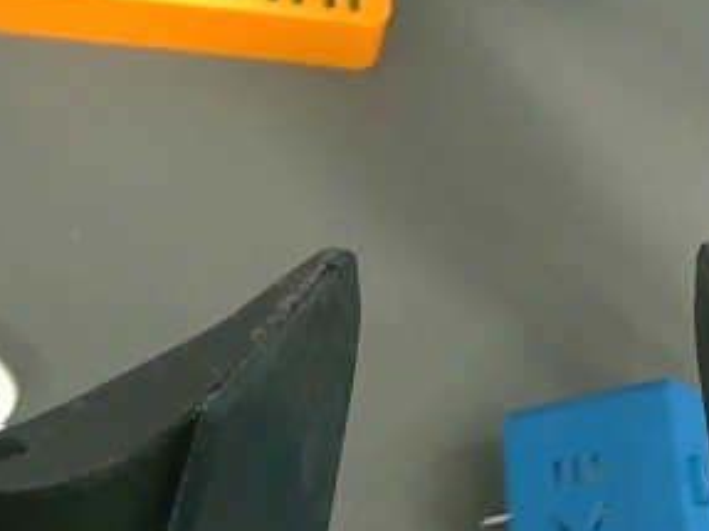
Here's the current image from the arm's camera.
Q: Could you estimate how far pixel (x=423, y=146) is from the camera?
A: Its depth is about 15.4 in.
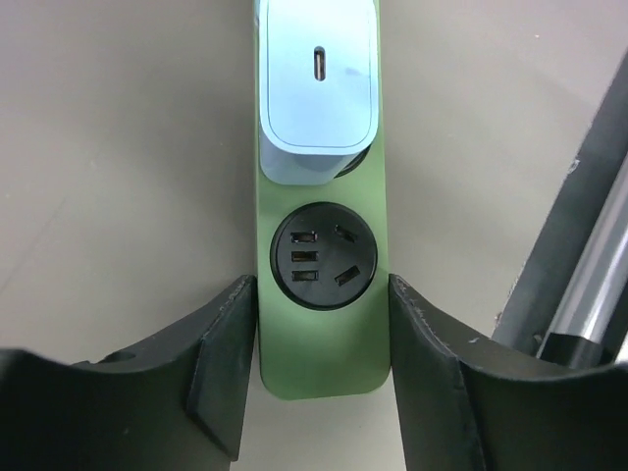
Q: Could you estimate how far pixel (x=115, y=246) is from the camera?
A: Its depth is about 5.8 in.
